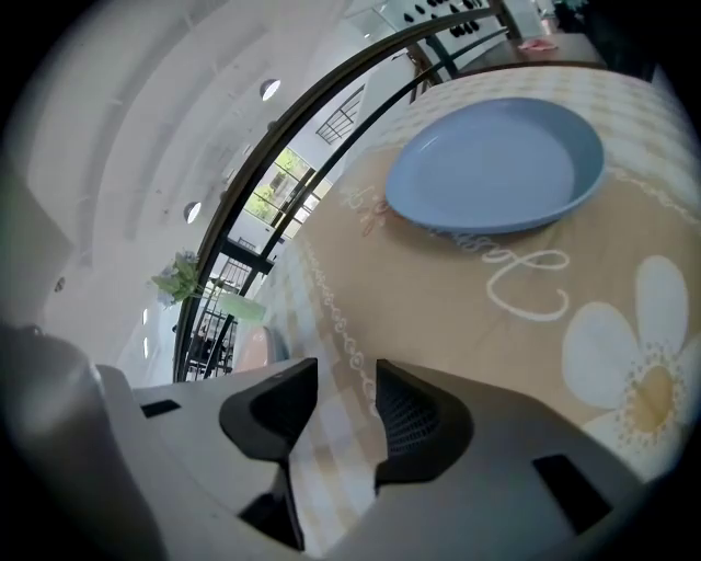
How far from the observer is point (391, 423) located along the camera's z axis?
0.070 m

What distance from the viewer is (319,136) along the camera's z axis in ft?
14.793

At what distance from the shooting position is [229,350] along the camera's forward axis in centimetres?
301.0

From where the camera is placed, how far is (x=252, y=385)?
0.190 ft

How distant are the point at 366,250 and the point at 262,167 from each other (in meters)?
0.523

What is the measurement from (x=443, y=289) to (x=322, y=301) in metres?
0.174

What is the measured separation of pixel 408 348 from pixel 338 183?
479 mm

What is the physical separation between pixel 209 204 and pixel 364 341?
6668 millimetres

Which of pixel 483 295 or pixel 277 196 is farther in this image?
pixel 277 196

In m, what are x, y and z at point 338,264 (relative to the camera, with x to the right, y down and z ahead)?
(-0.016, -0.022, 0.265)

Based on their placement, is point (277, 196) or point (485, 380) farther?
point (277, 196)

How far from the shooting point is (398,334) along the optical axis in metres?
0.146

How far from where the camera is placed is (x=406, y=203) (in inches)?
6.71

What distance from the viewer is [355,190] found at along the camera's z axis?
350 mm

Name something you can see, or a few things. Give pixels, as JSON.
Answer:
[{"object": "blue plate", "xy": [498, 164]}]

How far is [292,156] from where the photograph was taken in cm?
467.9

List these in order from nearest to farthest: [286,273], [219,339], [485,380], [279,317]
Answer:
[485,380] < [279,317] < [286,273] < [219,339]

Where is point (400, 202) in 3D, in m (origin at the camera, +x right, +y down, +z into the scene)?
(0.057, -0.086, 0.173)
